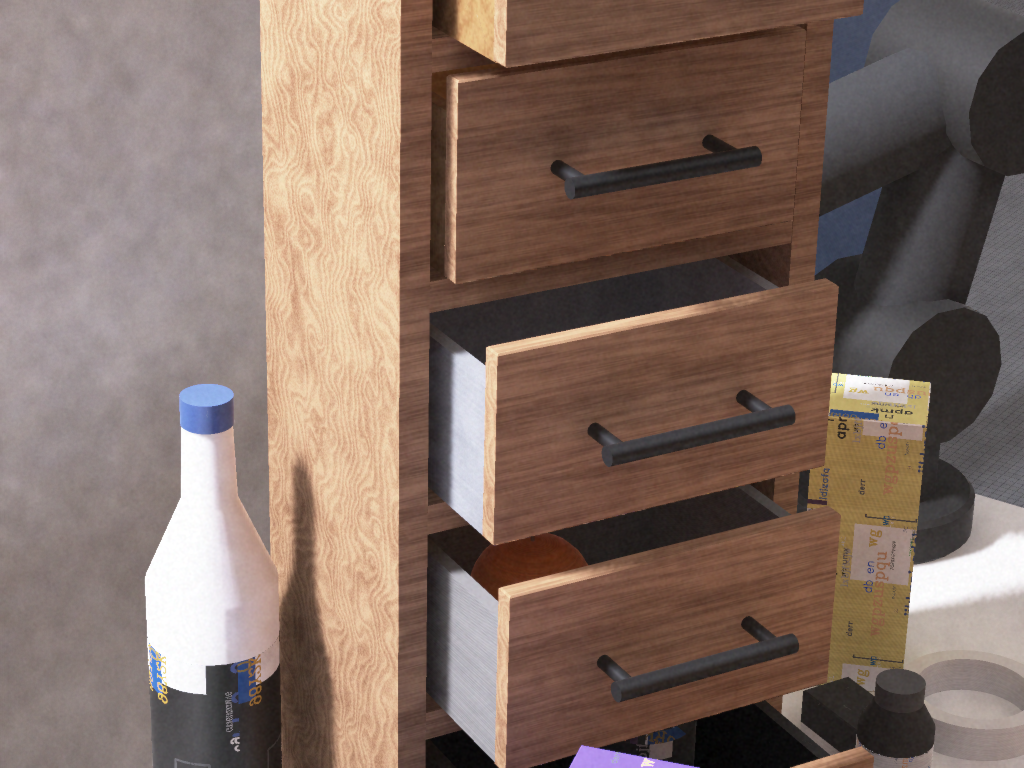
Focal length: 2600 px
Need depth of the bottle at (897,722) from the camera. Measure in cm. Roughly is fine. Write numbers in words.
One hundred fifty-seven centimetres
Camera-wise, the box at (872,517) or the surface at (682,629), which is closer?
The surface at (682,629)
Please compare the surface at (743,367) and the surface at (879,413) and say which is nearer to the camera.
The surface at (743,367)
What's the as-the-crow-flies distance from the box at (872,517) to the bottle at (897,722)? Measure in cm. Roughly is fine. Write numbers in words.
Seventeen centimetres
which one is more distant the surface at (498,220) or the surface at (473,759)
The surface at (473,759)
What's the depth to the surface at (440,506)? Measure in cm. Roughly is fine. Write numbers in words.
One hundred thirty-nine centimetres
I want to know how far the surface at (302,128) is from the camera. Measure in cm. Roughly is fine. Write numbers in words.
One hundred forty centimetres
